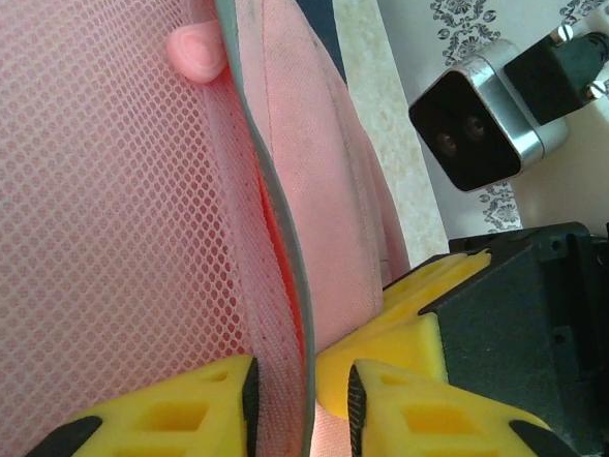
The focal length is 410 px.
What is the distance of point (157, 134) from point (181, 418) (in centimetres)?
6.1

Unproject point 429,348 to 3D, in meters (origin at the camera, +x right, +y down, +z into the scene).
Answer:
(0.029, 0.028, 0.094)

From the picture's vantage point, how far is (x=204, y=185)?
0.096 meters

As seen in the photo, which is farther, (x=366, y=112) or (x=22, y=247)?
(x=366, y=112)

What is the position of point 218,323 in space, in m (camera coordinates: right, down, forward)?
(-0.019, 0.021, 0.091)

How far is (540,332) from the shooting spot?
0.102m

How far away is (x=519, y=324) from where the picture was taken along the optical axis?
100 millimetres

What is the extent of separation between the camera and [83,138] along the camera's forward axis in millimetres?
83

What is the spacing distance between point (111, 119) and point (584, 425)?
14.4cm

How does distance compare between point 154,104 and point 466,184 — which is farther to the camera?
point 466,184

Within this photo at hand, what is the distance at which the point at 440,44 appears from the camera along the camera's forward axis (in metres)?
0.530

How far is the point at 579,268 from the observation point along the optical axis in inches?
4.53

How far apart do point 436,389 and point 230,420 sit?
36 mm

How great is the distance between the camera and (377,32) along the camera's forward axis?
46.1cm

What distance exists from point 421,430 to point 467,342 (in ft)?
0.117

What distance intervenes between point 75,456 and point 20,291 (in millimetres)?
36

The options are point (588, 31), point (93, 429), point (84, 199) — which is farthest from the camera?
point (588, 31)

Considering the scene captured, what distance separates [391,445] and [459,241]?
5.27 inches

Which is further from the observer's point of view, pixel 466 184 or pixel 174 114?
pixel 466 184

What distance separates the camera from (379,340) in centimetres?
10.4

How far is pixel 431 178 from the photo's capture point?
625mm

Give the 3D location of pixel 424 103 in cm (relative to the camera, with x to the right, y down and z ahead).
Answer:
(4.6, -4.8, 15.5)

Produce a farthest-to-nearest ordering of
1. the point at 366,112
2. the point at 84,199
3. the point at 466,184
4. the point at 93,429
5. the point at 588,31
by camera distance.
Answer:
the point at 366,112 → the point at 466,184 → the point at 588,31 → the point at 84,199 → the point at 93,429
